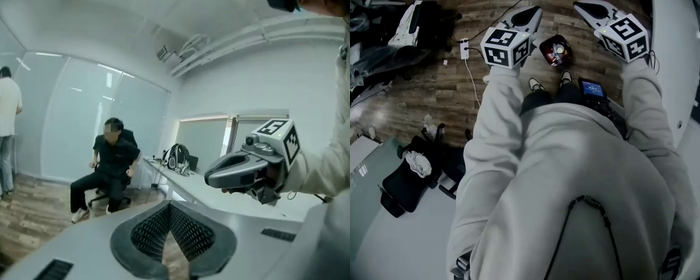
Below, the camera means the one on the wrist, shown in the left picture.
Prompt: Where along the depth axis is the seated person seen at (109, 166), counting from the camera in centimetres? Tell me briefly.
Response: Roughly 110.0 cm.

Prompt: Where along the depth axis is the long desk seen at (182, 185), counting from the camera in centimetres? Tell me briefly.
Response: Roughly 94.1 cm.

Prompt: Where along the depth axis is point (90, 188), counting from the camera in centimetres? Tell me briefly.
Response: Roughly 85.5 cm.

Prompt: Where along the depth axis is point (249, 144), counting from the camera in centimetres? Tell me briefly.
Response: Roughly 20.1 cm.

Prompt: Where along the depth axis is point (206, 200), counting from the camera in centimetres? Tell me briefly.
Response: Roughly 74.7 cm.

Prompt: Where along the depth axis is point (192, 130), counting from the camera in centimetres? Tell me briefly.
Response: Roughly 204.8 cm.

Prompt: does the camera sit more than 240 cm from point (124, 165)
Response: no

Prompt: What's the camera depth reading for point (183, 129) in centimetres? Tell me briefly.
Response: Point (183, 129) sits about 225.3 cm away.

